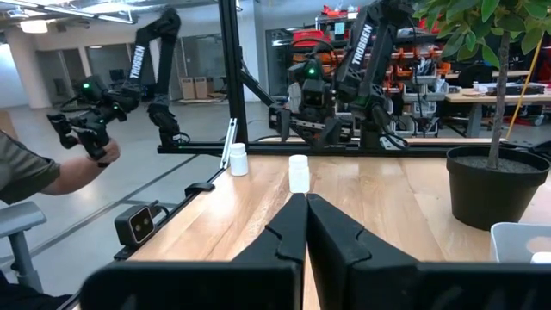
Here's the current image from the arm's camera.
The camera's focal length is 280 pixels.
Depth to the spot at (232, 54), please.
About 706mm.
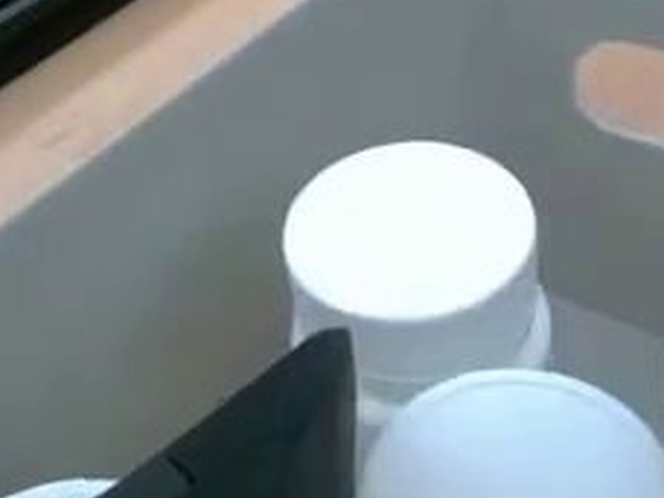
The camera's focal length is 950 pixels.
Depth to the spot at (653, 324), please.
About 195mm.
